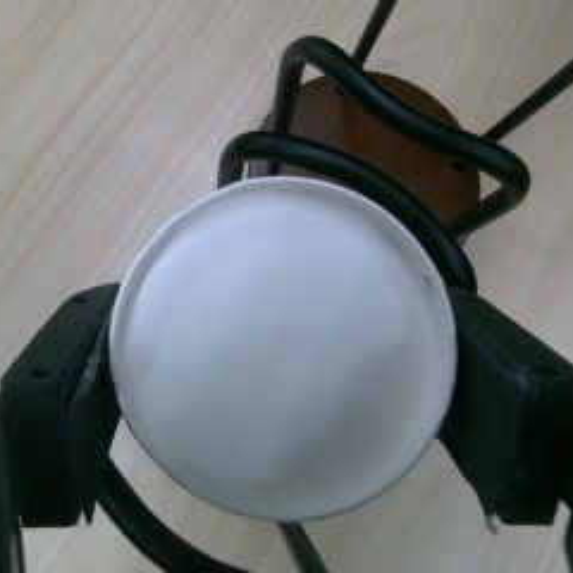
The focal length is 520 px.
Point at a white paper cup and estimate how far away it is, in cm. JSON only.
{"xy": [285, 323], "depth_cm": 8.1}
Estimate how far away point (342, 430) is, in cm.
7.9
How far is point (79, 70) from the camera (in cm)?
25.3
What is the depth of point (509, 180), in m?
0.117
